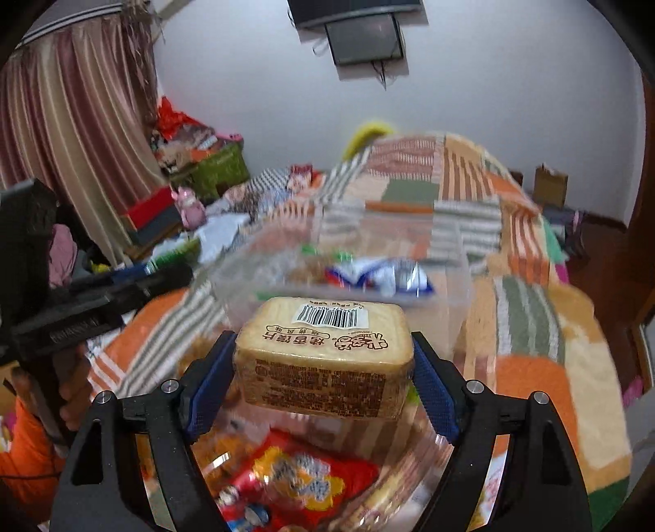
The distance from the camera to point x=155, y=87 is 138 cm.
The straight-line distance between point x=172, y=145 and point x=344, y=63 is 140 cm.
In this image, the depth of point x=344, y=63 is roughly 106 cm.
Of point x=439, y=258 and point x=330, y=178, the camera is farther from point x=330, y=178.
Looking through the camera, point x=350, y=244 is about 41 cm away.
The image puts point x=172, y=145 at a depth of 156 cm.
The distance from the camera to point x=379, y=197 is 47 cm.
